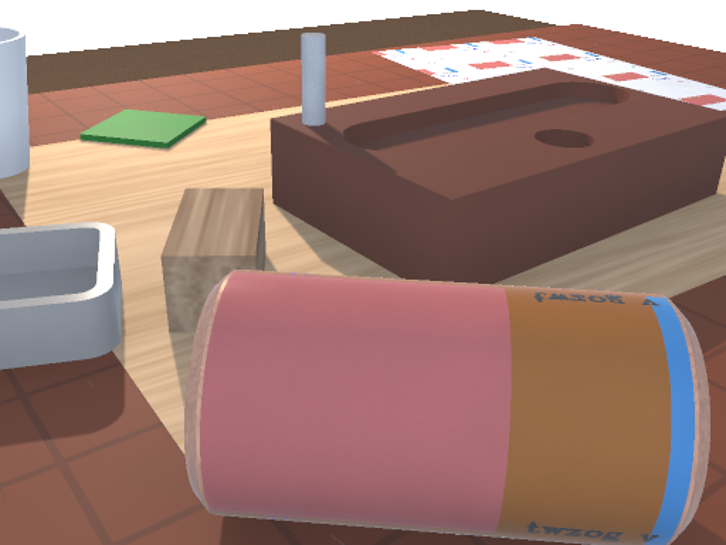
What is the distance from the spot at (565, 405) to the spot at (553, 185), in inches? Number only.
7.2
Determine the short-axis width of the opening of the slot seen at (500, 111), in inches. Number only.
2.0
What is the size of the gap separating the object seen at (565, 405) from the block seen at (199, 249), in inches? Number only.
2.0
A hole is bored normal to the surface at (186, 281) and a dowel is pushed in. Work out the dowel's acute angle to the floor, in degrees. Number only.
0
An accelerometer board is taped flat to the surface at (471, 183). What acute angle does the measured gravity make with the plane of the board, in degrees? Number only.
90
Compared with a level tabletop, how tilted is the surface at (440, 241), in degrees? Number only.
90
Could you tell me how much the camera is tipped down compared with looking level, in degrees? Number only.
27
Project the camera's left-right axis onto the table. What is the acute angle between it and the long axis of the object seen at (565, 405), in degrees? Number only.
5
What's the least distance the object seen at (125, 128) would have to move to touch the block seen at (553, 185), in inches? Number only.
4.5
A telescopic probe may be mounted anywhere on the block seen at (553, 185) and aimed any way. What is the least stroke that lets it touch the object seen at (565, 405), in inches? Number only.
3.2
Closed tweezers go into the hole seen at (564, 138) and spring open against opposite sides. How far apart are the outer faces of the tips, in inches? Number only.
1.2
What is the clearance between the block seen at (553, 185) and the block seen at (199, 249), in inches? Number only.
1.4
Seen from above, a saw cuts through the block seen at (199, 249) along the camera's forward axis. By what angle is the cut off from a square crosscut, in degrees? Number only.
86
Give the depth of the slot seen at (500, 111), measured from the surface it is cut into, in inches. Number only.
0.4
